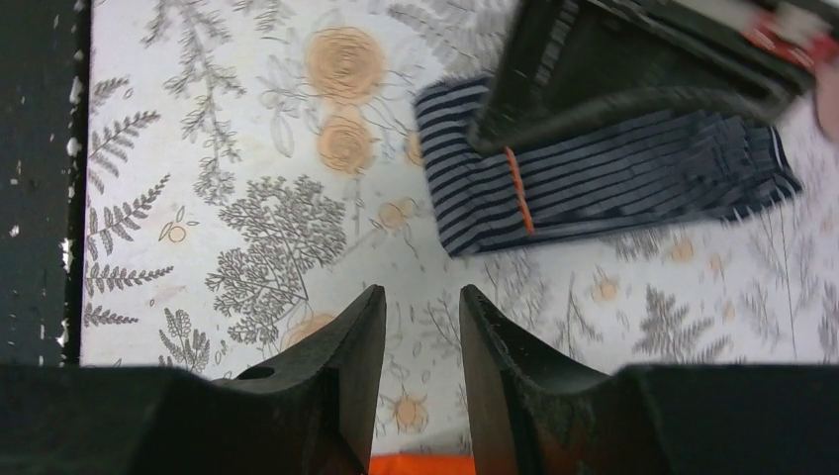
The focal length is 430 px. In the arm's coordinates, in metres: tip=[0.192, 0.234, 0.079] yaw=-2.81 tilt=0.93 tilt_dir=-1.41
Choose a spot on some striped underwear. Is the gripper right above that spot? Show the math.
Striped underwear: at (665, 168)
Where the gripper would land: (391, 282)
Offset right in the picture ≈ 0.156 m
Offset up in the picture ≈ 0.064 m
Picture right, in the arm's axes = (cos(yaw), sin(yaw)) = (cos(-2.81), sin(-2.81)) = (-0.946, -0.326)
Picture up, in the arm's axes = (-sin(yaw), cos(yaw)) = (0.326, -0.946)
Move = offset right · picture right + offset up · picture up = 0.156 · (-0.946, -0.326) + 0.064 · (0.326, -0.946) = (-0.127, -0.111) m
New position = tip + move = (0.192, 0.234) + (-0.127, -0.111) = (0.065, 0.123) m
Length of the move = √((-0.127)² + (-0.111)²) = 0.169 m
Lined up (within 0.02 m)? 0.169 ≥ 0.02, so no
